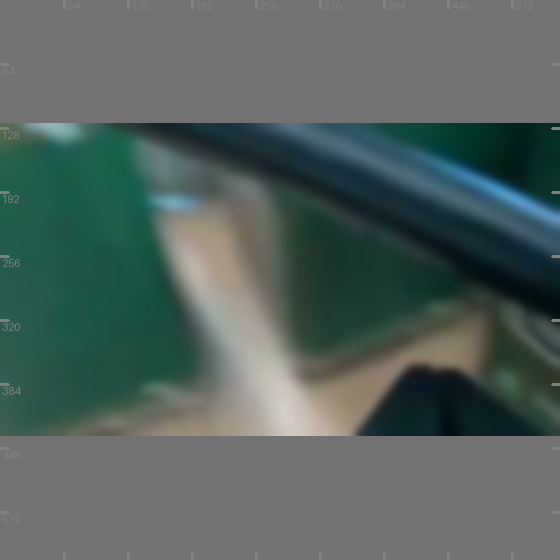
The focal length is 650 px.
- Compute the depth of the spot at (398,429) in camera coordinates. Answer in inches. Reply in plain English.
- Looking through the camera, the spot at (398,429) is about 3.1 inches away.
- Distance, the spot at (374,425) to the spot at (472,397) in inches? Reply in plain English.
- The vector from the spot at (374,425) to the spot at (472,397) has a length of 0.7 inches.
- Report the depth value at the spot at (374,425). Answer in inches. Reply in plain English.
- By my estimate, the spot at (374,425) is 3.2 inches from the camera.
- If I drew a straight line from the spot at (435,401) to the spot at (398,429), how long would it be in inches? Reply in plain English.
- The segment joining the spot at (435,401) and the spot at (398,429) has a length of 0.4 inches.
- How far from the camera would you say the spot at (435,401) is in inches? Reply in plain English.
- The photo places the spot at (435,401) at a depth of 3.4 inches.
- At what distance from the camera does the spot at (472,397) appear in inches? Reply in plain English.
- Seen from the camera, the spot at (472,397) lies at a depth of 3.5 inches.
